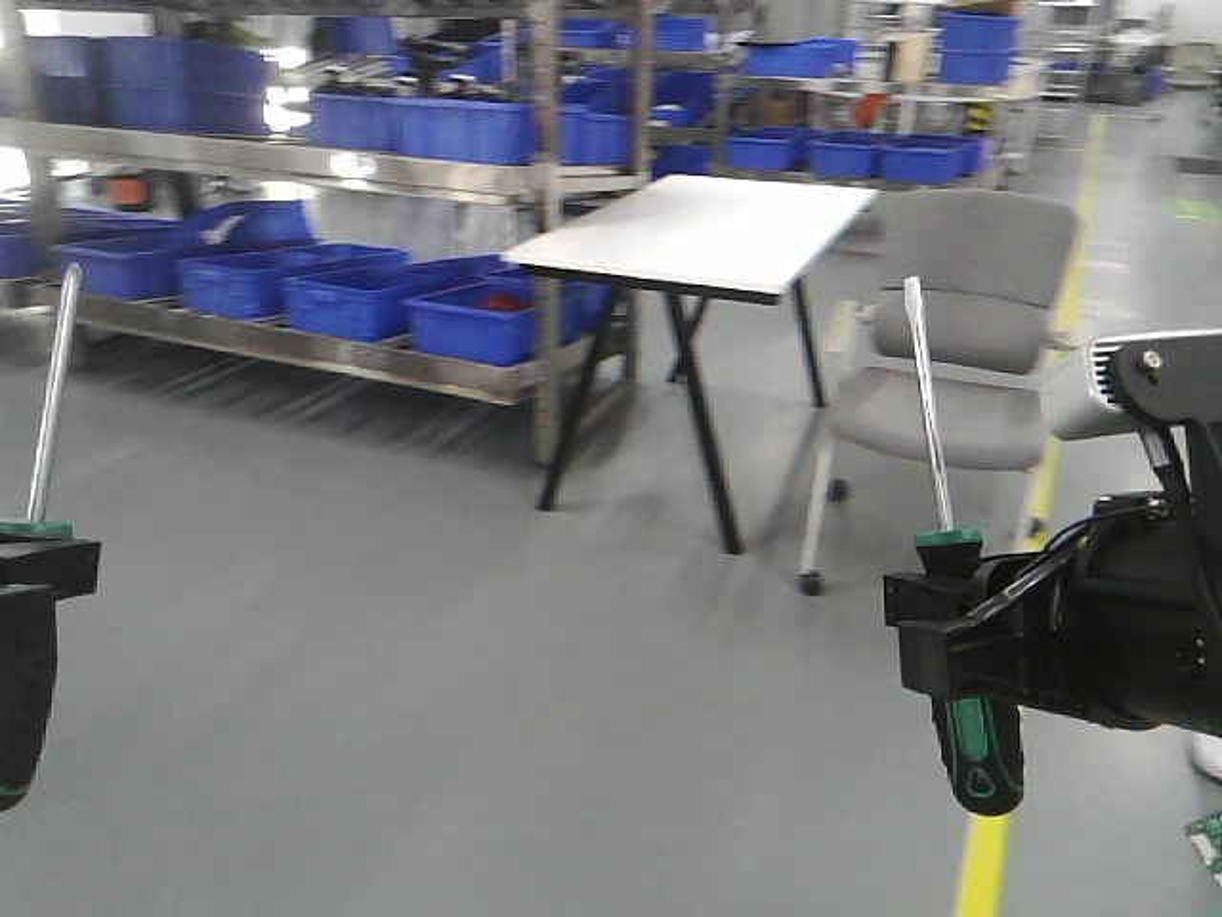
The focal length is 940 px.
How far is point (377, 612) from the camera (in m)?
2.23
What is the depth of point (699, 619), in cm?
219.2
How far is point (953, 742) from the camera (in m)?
0.36
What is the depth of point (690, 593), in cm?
231.8
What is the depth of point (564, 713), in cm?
188.8
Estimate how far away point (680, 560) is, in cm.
244.5
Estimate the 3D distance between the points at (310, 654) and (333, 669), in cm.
11.2
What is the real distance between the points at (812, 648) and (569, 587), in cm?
60.6
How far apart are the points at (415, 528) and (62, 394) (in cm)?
219.6
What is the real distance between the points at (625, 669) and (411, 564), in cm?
64.9
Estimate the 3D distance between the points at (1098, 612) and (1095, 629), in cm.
0.5
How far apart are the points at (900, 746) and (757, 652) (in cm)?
36.1
